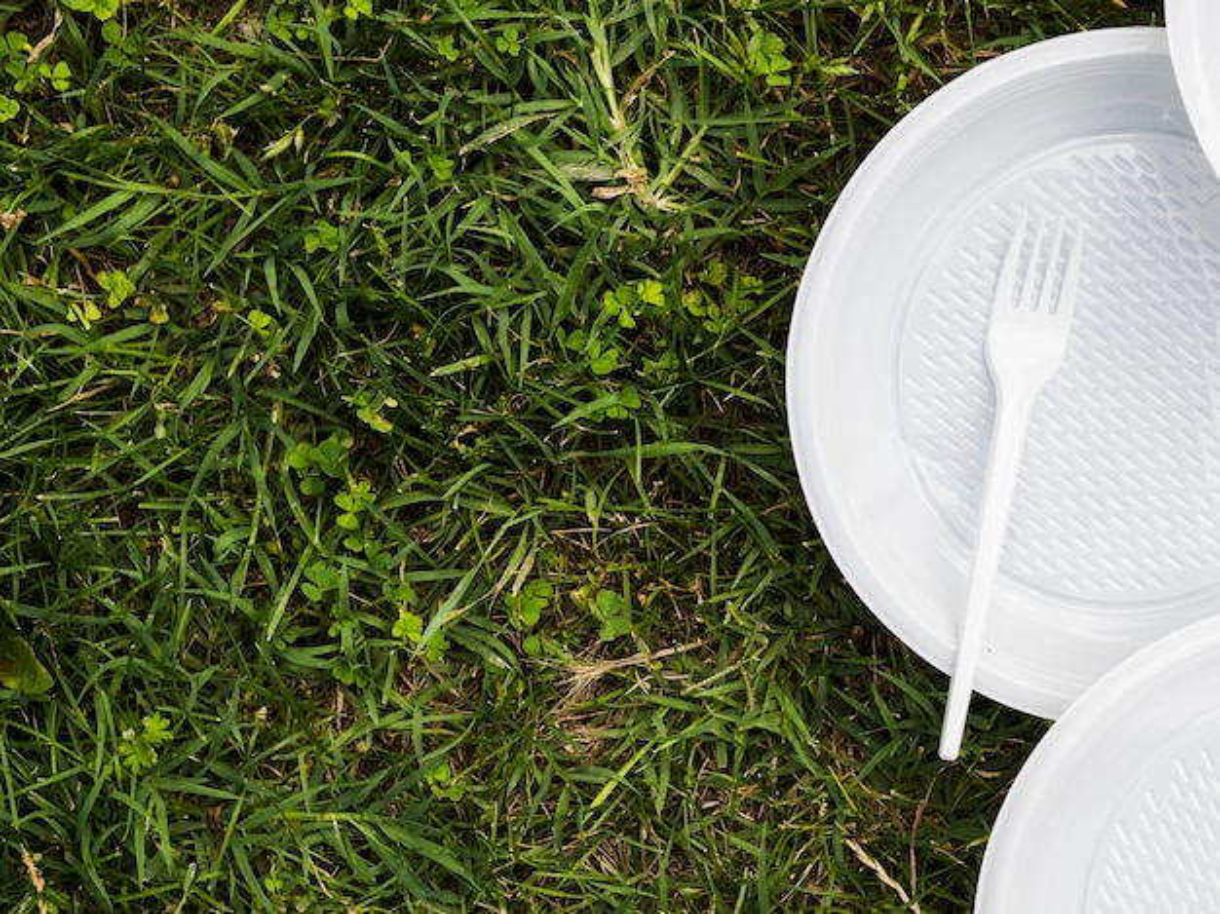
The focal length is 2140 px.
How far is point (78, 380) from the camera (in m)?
0.688
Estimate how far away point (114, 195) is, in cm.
68.7
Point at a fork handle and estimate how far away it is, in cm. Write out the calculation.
Location: (985, 558)
Edge pixels: (946, 761), (1024, 386)
Apparent span = √((1024 - 946)² + (761 - 386)²) = 383 px
True span ≈ 11.4 cm
Depth = focal length × true span / apparent span = 2140 × 11.4 / 383 = 63.7 cm
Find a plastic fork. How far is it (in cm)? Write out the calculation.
Location: (1016, 398)
Edge pixels: (946, 761), (1043, 219)
Apparent span = √((1043 - 946)² + (761 - 219)²) = 551 px
True span ≈ 16.5 cm
Depth = focal length × true span / apparent span = 2140 × 16.5 / 551 = 64.1 cm
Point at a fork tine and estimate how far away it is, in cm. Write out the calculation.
Location: (1012, 266)
Edge pixels: (1000, 306), (1024, 213)
Apparent span = √((1024 - 1000)² + (306 - 213)²) = 96 px
True span ≈ 2.9 cm
Depth = focal length × true span / apparent span = 2140 × 2.9 / 96 = 64.6 cm
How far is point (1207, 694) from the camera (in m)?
0.635
